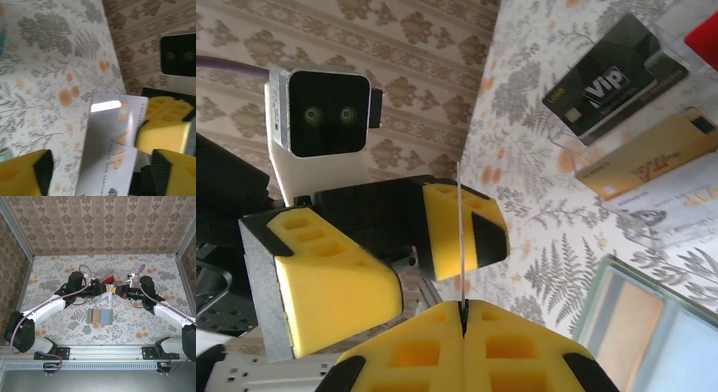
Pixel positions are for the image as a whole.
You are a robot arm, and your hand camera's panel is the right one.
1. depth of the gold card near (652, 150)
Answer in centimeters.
20.7 centimeters
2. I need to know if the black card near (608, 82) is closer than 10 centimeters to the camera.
no
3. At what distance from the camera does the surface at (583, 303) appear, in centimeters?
31.8 centimeters
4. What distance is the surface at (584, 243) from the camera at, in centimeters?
33.2 centimeters
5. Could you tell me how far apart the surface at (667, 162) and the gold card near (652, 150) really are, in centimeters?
1.3 centimeters
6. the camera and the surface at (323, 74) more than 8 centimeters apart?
yes
